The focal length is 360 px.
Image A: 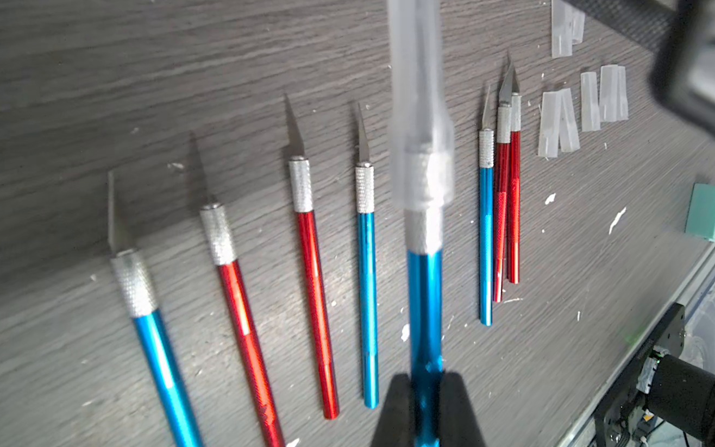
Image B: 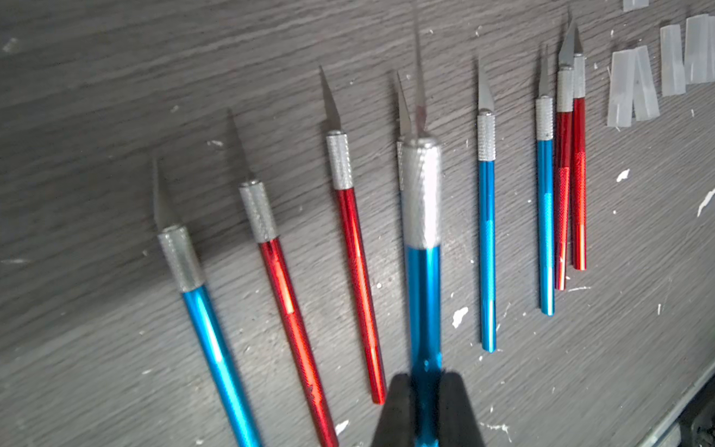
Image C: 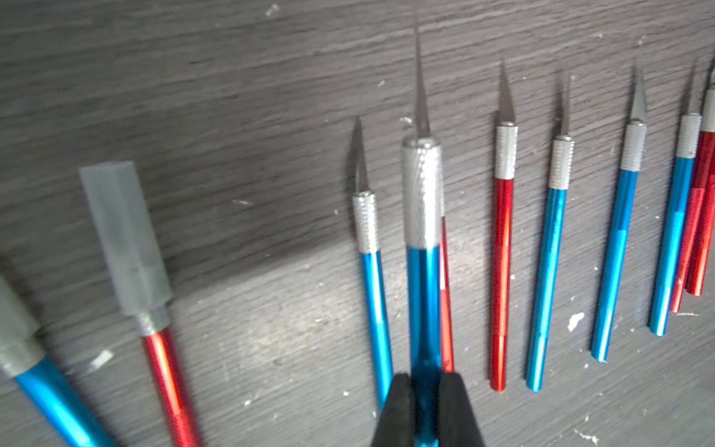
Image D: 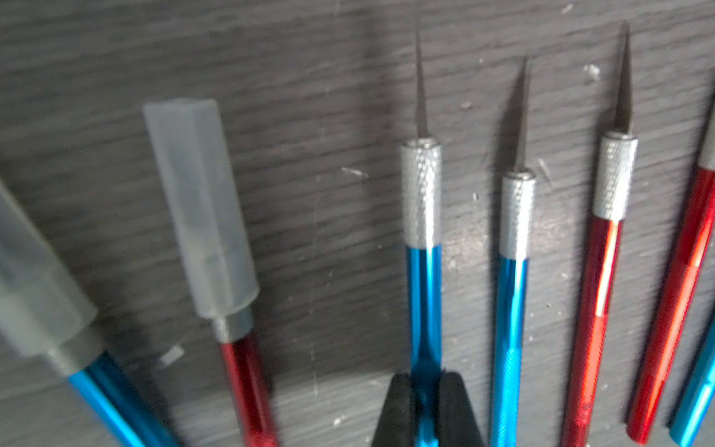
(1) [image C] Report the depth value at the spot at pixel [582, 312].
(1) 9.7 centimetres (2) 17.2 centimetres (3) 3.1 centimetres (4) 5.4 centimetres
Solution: (2)
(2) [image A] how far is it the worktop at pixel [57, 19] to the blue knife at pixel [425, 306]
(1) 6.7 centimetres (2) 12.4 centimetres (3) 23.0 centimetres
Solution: (2)
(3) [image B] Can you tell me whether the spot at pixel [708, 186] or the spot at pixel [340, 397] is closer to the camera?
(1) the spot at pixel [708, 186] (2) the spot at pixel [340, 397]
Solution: (2)
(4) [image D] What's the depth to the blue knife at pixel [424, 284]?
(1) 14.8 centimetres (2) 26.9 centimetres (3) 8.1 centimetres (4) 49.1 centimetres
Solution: (3)
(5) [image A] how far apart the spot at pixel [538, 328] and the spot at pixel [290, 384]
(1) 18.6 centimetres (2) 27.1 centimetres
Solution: (1)
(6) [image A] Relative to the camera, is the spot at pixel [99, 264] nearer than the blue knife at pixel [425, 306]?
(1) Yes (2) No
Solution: (2)
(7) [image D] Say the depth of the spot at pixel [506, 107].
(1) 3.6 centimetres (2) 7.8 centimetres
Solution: (2)
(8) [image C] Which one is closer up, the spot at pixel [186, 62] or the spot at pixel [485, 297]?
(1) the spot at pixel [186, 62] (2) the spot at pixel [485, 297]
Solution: (1)
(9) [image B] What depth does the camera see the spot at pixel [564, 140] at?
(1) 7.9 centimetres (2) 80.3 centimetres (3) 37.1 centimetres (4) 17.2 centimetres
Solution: (4)
